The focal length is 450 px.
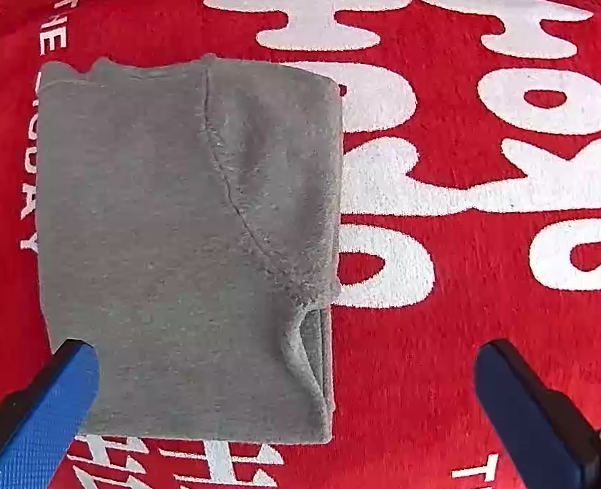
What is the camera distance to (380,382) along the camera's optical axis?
313 millimetres

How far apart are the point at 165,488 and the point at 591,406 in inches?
14.57

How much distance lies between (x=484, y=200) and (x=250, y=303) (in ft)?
0.625

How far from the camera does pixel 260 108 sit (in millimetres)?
293

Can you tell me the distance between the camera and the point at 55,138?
0.985 ft

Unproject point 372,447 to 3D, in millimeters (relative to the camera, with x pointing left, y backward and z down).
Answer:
(-56, -315, 155)

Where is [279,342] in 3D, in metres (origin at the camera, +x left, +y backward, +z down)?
(0.013, -0.280, 0.063)

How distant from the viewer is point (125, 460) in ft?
1.081

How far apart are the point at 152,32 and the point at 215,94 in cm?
13.8

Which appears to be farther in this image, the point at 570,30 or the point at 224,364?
the point at 570,30

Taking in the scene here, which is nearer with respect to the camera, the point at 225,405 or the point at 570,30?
the point at 225,405

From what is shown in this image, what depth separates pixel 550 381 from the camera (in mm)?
307

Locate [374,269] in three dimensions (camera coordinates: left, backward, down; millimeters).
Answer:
(-54, -320, 18)

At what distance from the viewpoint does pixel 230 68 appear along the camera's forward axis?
0.307 m

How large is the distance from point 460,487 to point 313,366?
0.602 feet

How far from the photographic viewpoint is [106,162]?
293mm

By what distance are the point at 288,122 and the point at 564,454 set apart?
0.852 ft

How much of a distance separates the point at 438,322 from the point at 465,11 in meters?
0.277

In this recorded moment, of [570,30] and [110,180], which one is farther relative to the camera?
[570,30]

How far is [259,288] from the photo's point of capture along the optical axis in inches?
11.06

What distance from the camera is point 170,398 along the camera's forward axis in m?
0.282
